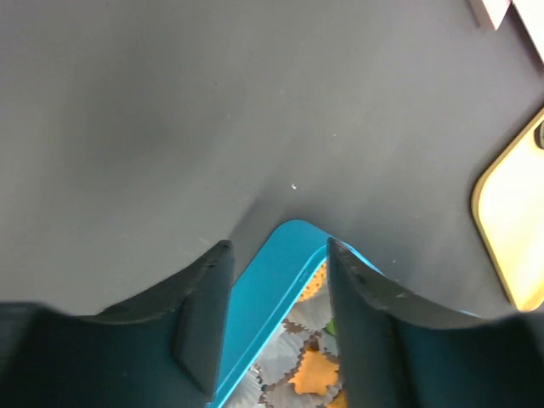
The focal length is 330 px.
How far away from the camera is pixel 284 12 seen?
0.209 m

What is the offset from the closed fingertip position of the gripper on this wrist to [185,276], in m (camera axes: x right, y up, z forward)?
(-0.028, -0.002, -0.050)

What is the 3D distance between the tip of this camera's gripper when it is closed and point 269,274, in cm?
6.3

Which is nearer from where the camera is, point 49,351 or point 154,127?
point 49,351

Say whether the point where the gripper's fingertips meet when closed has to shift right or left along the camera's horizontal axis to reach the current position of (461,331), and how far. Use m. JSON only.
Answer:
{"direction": "right", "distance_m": 0.023}

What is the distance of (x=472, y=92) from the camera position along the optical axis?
294mm

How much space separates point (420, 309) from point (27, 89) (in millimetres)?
197

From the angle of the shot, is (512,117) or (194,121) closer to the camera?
(194,121)

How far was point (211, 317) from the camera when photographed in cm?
10.3

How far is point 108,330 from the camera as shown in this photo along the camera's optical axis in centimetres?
4.4

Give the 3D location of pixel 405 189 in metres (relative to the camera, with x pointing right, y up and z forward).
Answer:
(0.112, 0.013, 0.287)

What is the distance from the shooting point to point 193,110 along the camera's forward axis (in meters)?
0.199

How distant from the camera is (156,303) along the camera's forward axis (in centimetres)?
7.9

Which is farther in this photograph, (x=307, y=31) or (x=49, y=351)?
(x=307, y=31)

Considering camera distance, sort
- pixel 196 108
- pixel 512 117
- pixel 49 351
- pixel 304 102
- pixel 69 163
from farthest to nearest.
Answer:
pixel 512 117
pixel 304 102
pixel 196 108
pixel 69 163
pixel 49 351

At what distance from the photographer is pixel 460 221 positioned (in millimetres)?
327

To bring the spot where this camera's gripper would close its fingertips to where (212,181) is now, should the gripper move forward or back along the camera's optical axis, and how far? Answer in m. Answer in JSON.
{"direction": "forward", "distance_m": 0.063}

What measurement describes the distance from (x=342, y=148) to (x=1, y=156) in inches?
8.14

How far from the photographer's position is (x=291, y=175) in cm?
23.6

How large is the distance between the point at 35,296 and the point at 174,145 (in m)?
0.115

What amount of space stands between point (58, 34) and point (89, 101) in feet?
0.110

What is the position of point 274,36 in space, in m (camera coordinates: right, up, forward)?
(-0.001, 0.107, 0.210)

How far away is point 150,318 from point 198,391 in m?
0.038

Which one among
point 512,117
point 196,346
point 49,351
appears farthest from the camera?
point 512,117

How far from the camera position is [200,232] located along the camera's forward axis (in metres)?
0.216

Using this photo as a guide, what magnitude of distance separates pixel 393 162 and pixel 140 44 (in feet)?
0.661

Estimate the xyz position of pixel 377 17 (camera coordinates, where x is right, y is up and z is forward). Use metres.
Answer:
(0.073, 0.135, 0.237)
